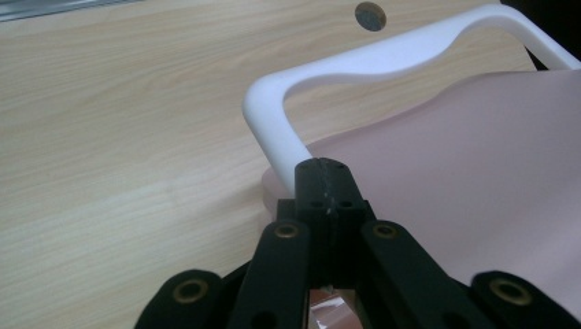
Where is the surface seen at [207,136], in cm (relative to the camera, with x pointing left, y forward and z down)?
(9.5, 34.1, -3.3)

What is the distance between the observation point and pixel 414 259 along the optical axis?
6.3cm

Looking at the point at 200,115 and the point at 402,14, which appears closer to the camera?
the point at 200,115

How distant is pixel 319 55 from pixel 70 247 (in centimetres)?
35.7

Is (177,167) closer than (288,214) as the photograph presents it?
No

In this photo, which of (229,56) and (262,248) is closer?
(262,248)

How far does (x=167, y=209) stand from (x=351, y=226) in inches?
10.98

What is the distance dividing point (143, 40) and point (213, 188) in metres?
0.195

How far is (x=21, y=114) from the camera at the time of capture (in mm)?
303

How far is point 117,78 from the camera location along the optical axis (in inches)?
13.08

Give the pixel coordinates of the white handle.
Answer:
(384, 62)

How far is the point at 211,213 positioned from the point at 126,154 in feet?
0.363

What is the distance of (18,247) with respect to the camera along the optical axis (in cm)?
28.0

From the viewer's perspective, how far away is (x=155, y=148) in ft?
1.068

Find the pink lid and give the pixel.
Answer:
(478, 178)

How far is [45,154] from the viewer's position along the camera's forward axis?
30.1 centimetres

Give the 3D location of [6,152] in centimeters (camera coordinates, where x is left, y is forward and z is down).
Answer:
(28.3, 29.3, -1.2)

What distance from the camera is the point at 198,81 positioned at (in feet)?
1.155

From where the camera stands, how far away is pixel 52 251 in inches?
11.21
